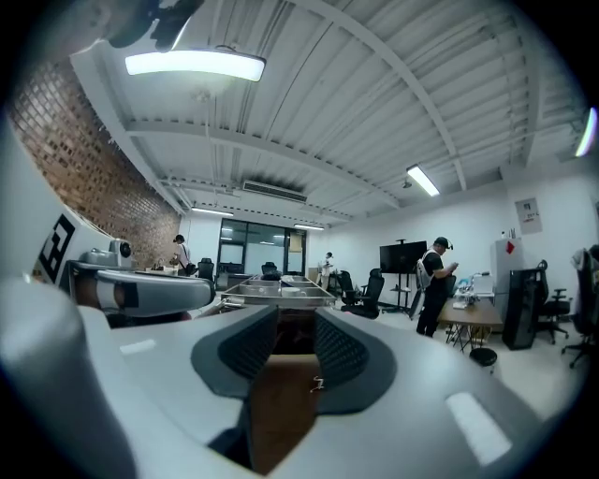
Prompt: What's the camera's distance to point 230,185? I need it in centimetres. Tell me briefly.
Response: Depth: 289 cm.

